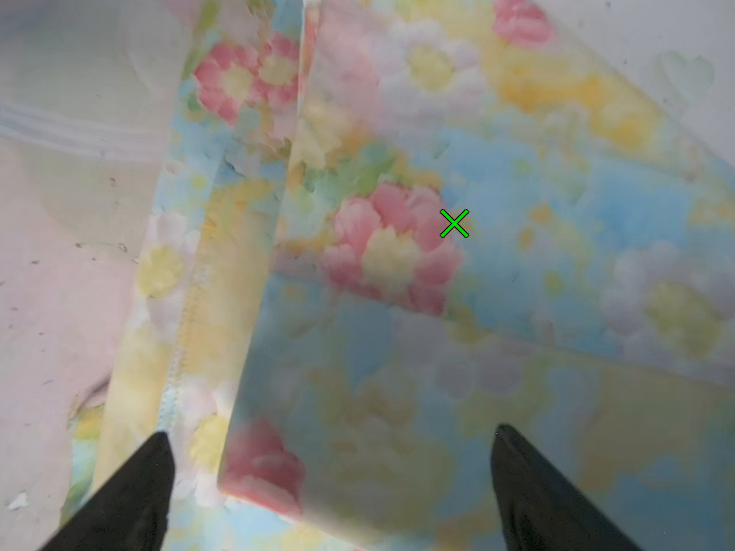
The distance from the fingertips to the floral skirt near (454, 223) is 4.3 in.
